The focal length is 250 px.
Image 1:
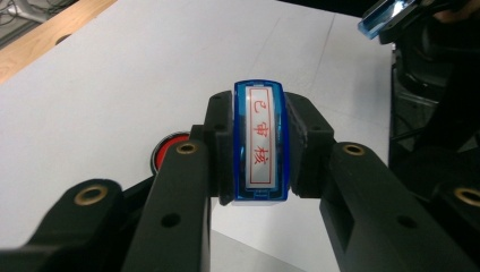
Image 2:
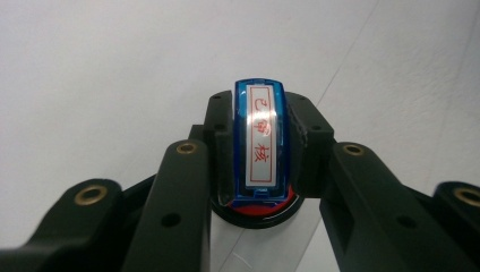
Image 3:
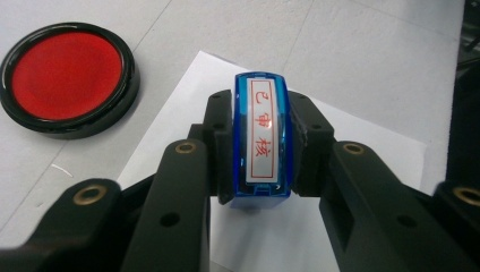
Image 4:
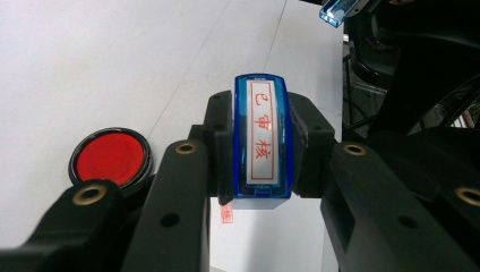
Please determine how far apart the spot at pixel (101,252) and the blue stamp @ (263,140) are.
Roughly 54 millimeters.
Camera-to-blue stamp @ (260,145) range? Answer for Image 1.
Estimated at 95 millimeters.
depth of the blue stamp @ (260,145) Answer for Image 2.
Roughly 91 millimeters.
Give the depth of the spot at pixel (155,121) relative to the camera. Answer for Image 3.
139 millimeters.
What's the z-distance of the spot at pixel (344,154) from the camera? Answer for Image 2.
I'd estimate 76 millimeters.
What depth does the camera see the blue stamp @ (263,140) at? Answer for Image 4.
The blue stamp @ (263,140) sits about 84 millimeters away.
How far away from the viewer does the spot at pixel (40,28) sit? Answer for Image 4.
Maybe 320 millimeters.
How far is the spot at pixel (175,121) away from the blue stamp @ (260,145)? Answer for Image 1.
My estimate is 226 millimeters.
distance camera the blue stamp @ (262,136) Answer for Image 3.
Approximately 81 millimeters.
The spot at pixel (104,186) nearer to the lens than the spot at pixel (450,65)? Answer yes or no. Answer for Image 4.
Yes
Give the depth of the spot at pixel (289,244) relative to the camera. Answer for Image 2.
Looks like 143 millimeters.
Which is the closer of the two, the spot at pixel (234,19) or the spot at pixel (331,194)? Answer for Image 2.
Going with the spot at pixel (331,194).
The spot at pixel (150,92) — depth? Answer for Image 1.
Its depth is about 329 millimeters.
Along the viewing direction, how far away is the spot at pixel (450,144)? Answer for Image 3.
I'd estimate 148 millimeters.
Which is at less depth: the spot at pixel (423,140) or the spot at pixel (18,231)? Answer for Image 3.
The spot at pixel (18,231) is nearer the lens.
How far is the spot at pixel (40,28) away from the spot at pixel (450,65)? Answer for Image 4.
About 525 millimeters, straight-line.
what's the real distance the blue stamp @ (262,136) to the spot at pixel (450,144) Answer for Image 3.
My estimate is 139 millimeters.
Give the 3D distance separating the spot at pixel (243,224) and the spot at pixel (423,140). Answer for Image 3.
Around 117 millimeters, point to point.
